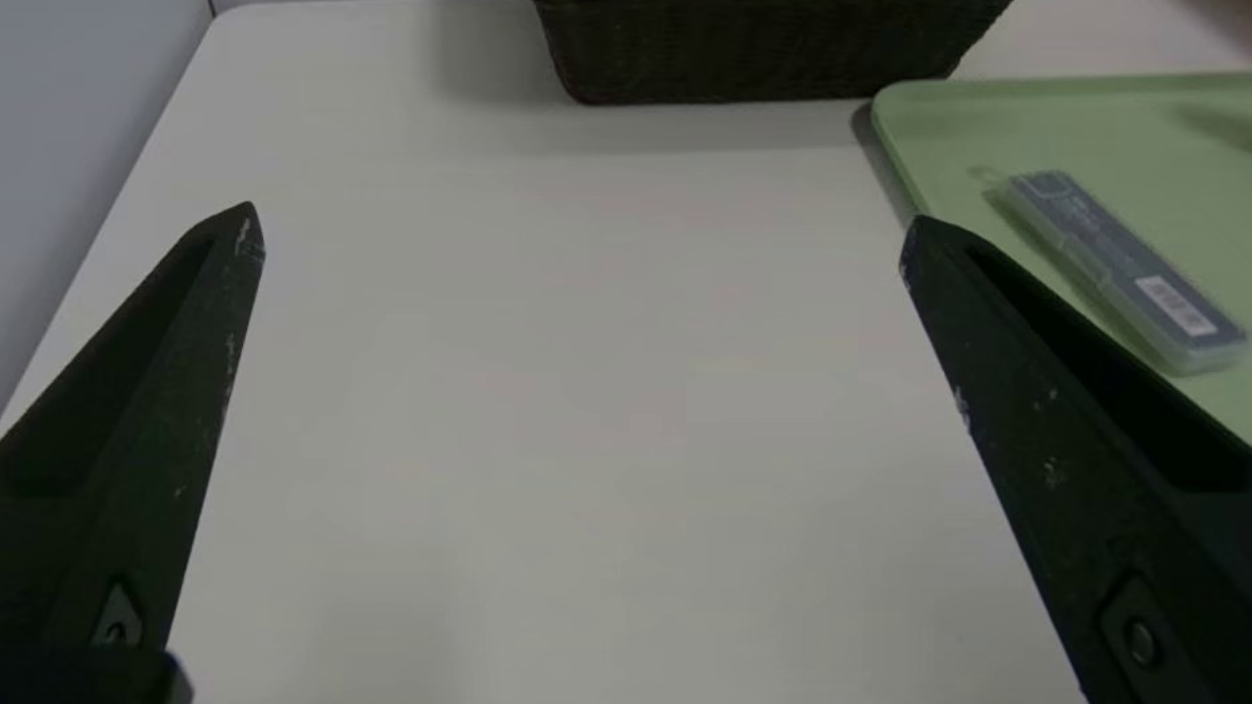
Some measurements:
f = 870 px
the grey case located at (x=1125, y=269) real-world length = 124 mm
range to the grey case located at (x=1125, y=269) = 382 mm
estimated depth of the green tray located at (x=1012, y=128) = 489 mm
